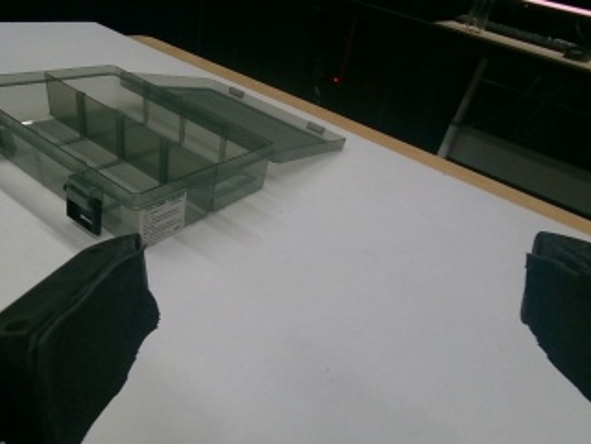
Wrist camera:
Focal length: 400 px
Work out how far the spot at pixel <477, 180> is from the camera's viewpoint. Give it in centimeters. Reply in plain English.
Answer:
Relative to the camera, the spot at pixel <477, 180> sits at a depth of 48.8 cm.
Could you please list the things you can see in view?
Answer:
I can see an open, see-through plastic case with compartments on a white tabletop, along with two dark gripper fingers.
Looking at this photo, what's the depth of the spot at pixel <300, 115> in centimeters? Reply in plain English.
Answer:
The camera sees the spot at pixel <300, 115> at a depth of 49.8 cm.
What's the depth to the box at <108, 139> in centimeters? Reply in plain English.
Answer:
The z-distance from the camera to the box at <108, 139> is 32.2 cm.
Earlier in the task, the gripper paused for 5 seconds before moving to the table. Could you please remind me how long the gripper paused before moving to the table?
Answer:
The gripper paused for 5 seconds.
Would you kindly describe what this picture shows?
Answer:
The picture shows a translucent grey divided organizer with its lid open on a white table, seen from between two dark gripper fingers, with a dark background beyond the table.
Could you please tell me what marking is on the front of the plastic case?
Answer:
There is a pale label with small lines of dark print on it.
